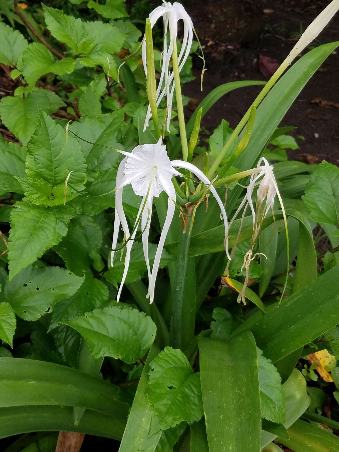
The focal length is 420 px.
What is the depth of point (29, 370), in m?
0.623
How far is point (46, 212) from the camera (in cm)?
64.8
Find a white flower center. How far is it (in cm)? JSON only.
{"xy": [149, 169], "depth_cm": 41.9}
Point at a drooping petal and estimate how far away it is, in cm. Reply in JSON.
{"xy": [162, 241], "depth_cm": 44.0}
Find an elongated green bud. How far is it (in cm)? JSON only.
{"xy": [151, 76], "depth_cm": 45.2}
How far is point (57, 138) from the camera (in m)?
0.650
